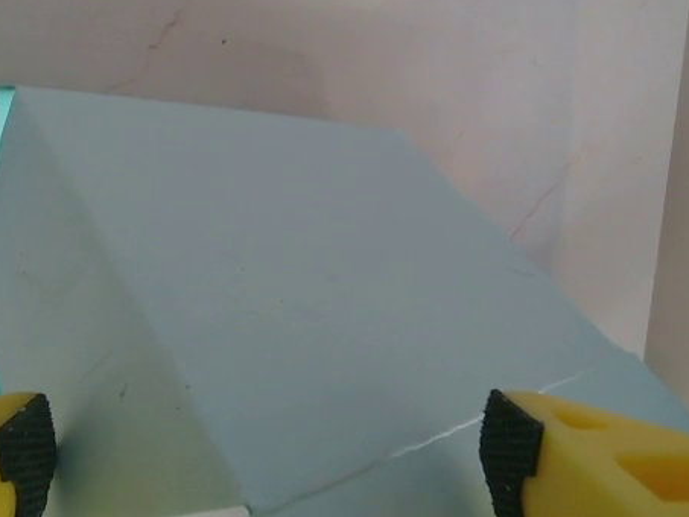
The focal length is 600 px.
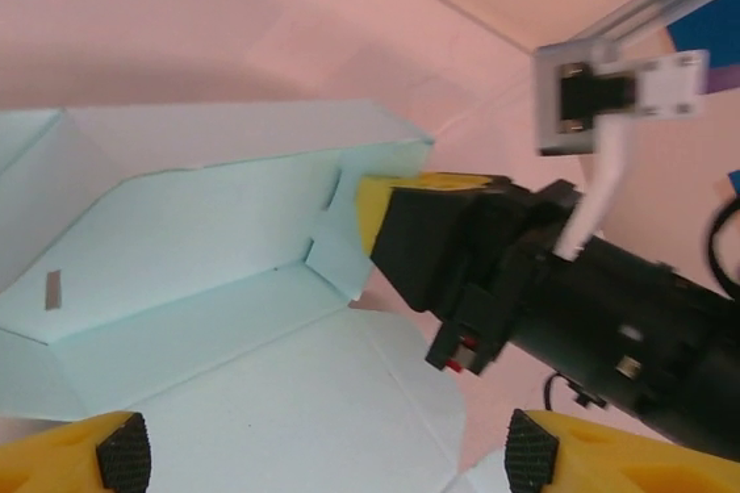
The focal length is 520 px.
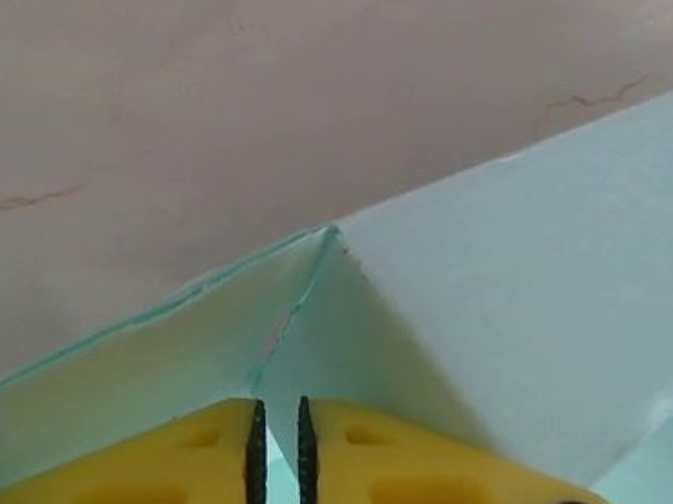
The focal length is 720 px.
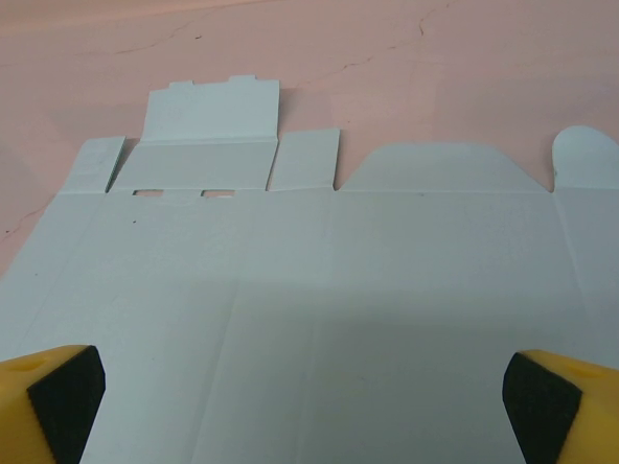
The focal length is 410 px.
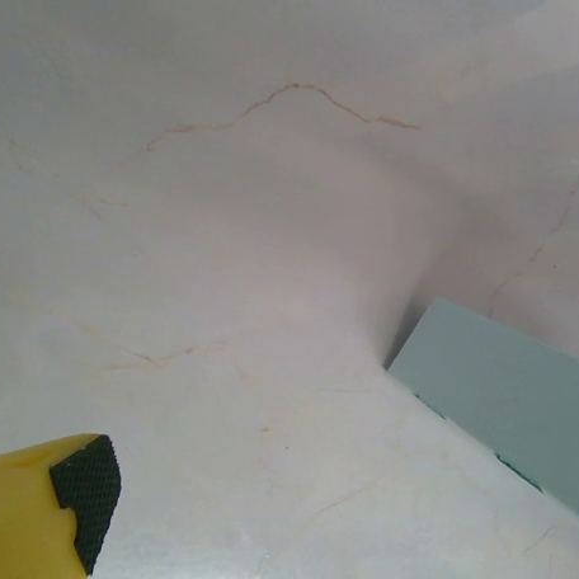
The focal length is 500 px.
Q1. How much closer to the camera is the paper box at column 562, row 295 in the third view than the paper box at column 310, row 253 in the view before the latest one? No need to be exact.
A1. 0.10 m

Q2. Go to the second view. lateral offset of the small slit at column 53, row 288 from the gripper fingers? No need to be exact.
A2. left 0.10 m

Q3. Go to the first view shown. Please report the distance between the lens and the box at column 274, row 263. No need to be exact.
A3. 0.13 m

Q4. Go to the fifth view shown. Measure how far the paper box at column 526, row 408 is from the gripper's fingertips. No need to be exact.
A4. 0.10 m

